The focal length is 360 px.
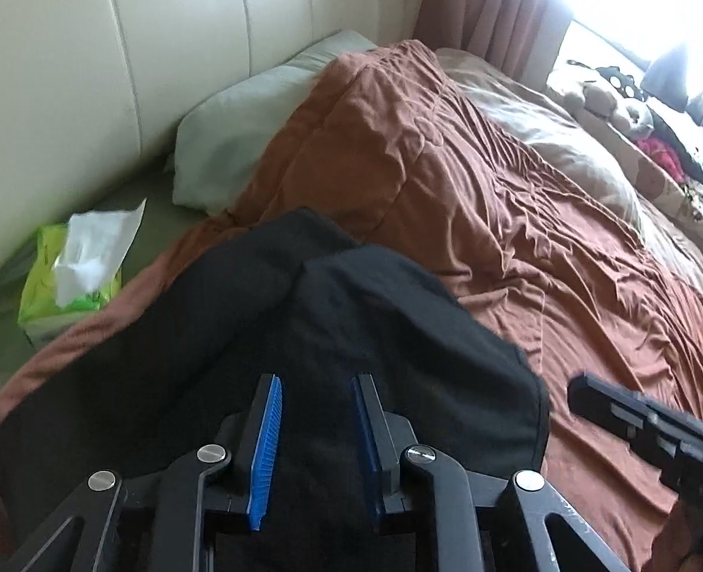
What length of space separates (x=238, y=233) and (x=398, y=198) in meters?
0.178

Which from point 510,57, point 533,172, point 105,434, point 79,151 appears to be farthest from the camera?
point 510,57

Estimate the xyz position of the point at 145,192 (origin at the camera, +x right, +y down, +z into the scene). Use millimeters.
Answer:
(-259, -121, 398)

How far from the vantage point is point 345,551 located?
112 mm

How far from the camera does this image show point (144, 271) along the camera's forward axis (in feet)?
0.939

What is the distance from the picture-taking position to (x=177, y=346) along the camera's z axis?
6.56 inches

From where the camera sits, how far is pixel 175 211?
0.394 m

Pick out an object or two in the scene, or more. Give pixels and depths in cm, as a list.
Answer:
- pale pillow (250, 140): 37.9 cm
- green tissue pack (73, 270): 22.3 cm
- cream padded headboard (103, 58): 23.4 cm
- brown bedspread (545, 247): 55.6 cm

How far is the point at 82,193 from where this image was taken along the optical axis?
298 millimetres

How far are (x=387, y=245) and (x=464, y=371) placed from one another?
0.234 meters

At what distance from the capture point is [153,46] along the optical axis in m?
0.283

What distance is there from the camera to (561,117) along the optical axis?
106.9 centimetres

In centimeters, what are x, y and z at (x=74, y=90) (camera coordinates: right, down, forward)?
(-24.8, -18.4, 22.4)

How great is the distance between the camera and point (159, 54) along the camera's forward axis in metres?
0.296

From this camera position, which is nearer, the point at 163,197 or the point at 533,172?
the point at 163,197

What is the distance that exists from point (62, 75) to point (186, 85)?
0.173m

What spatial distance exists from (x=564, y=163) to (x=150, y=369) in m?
1.013

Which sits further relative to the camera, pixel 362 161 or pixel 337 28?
pixel 337 28
